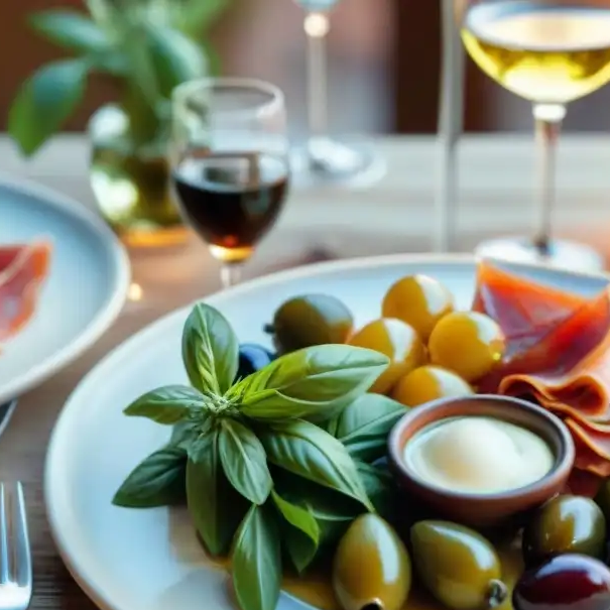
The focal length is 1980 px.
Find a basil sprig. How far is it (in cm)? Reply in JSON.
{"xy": [265, 453], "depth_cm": 63.3}
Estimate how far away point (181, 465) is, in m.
0.657
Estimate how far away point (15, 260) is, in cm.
81.8
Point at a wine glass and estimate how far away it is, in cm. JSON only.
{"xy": [230, 164], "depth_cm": 83.9}
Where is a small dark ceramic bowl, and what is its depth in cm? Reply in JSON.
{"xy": [484, 503], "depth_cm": 62.5}
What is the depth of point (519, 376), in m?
0.700
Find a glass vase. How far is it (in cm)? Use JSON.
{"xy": [132, 179], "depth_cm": 92.0}
